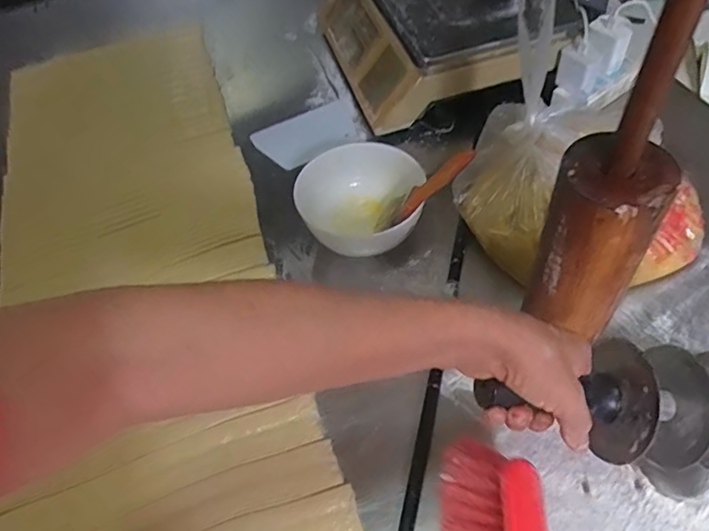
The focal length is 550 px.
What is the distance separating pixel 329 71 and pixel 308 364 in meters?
0.732

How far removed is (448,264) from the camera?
2.105 feet

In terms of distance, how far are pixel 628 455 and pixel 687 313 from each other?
286 mm

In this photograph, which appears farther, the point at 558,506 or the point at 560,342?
the point at 558,506

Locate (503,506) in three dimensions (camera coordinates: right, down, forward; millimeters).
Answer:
(108, 175, 399)

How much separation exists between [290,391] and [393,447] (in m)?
0.251

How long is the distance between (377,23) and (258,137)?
25.3 centimetres

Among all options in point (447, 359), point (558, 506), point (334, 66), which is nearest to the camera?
point (447, 359)

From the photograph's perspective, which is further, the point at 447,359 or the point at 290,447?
the point at 290,447

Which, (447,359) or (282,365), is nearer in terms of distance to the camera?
(282,365)

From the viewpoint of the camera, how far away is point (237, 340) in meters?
0.268

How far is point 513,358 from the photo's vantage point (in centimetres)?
32.9

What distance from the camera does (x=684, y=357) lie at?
408 millimetres

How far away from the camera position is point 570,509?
1.566 ft

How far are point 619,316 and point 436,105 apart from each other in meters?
0.385

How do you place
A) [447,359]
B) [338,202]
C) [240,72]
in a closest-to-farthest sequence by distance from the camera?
[447,359] < [338,202] < [240,72]

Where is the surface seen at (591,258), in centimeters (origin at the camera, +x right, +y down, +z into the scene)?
(18.0, -0.5, 41.8)

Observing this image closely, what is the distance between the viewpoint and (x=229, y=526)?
1.599 ft

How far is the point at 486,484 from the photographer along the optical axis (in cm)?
42.4

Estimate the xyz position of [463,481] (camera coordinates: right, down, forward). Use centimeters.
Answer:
(8.7, 17.2, 43.8)

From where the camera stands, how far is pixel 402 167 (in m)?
0.693

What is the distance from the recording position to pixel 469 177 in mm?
645

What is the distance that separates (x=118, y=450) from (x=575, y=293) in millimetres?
448
